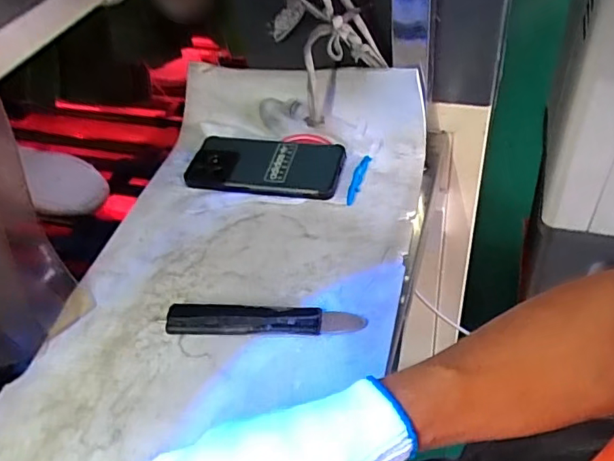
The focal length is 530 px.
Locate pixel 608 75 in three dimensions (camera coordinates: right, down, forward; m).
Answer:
(0.371, -0.191, 0.619)

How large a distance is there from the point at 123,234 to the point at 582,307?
43.1 cm

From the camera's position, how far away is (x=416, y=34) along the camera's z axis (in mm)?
790

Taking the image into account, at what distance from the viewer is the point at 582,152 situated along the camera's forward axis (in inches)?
27.58

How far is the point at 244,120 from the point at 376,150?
0.169 m

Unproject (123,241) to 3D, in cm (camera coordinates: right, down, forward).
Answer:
(-18.0, 1.1, 55.4)

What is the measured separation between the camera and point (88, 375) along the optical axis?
455 mm

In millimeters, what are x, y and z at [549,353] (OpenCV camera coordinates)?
(159, 81, 330)

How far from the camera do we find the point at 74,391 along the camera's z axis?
44.7cm

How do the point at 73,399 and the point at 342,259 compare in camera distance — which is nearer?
the point at 73,399

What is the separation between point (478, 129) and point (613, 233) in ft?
1.124

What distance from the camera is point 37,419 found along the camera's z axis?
43.3 cm

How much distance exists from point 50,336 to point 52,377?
42mm

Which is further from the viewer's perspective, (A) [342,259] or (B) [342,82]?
(B) [342,82]

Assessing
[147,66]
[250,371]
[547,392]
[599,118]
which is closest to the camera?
[547,392]

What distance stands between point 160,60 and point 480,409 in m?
0.610

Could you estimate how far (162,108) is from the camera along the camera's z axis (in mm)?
803

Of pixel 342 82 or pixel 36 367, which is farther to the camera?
pixel 342 82

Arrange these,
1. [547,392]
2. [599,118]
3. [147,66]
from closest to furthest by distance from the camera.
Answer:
1. [547,392]
2. [599,118]
3. [147,66]

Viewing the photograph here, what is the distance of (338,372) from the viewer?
0.428 meters

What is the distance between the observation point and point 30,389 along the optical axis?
453 mm

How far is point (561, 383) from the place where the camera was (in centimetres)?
33.2

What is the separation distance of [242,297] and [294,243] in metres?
0.080
